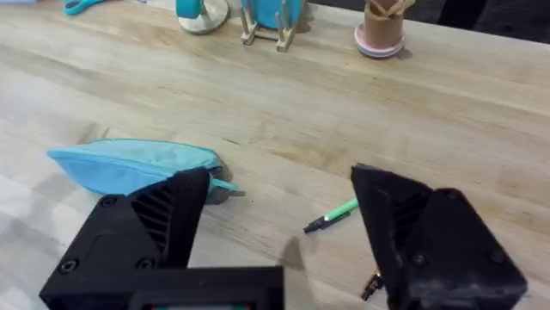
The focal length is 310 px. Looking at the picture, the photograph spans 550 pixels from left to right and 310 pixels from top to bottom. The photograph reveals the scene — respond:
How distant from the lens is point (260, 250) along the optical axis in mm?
408

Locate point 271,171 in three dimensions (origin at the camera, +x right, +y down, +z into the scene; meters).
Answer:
(-0.010, 0.031, 0.453)

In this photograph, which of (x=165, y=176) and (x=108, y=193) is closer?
(x=165, y=176)

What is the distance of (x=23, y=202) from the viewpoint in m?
0.487

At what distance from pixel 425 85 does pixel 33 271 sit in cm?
62.9

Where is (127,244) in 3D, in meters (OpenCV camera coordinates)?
(-0.057, 0.036, 0.118)

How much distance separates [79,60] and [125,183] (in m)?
0.344

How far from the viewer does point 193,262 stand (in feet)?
1.357

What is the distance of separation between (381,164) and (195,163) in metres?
0.252

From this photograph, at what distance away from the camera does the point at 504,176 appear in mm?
407

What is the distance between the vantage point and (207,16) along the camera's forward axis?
59.7 centimetres

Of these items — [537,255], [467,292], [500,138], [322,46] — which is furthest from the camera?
[322,46]

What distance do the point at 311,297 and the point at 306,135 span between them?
220 millimetres

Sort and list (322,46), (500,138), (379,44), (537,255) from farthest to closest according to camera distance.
(322,46), (379,44), (500,138), (537,255)

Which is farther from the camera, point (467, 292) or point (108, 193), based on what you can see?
point (108, 193)

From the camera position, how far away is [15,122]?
1.840 ft

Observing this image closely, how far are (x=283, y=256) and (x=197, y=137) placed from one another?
0.226 meters

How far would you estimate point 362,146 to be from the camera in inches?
17.79

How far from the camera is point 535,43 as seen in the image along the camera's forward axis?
0.489 metres

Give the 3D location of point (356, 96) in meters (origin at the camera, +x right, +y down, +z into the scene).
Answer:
(0.121, -0.085, 0.490)

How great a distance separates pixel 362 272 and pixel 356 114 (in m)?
0.223

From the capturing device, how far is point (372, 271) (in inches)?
14.92
